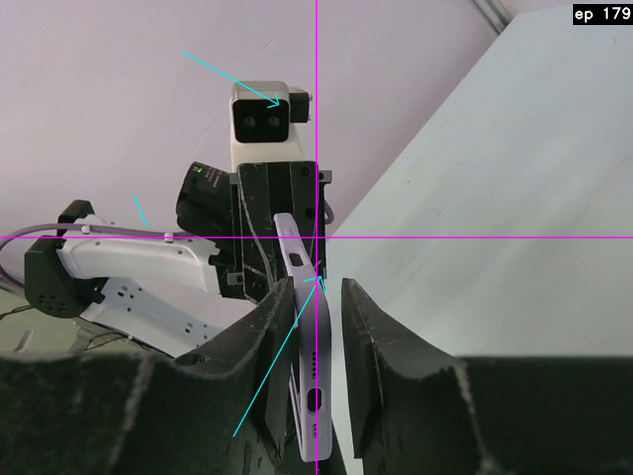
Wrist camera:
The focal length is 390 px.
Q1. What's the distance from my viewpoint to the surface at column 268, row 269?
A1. 0.245m

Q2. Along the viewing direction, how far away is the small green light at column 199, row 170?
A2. 0.373m

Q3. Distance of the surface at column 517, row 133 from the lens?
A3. 0.559m

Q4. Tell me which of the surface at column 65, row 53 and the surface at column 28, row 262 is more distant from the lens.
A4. the surface at column 65, row 53

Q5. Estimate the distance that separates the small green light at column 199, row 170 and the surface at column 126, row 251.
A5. 0.133m

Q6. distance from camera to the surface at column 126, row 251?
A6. 0.420m

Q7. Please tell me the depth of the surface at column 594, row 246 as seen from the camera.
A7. 0.377m

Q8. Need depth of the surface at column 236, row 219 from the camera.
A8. 0.308m

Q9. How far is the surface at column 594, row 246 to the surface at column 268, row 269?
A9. 0.331m

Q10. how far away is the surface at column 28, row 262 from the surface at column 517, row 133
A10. 0.645m

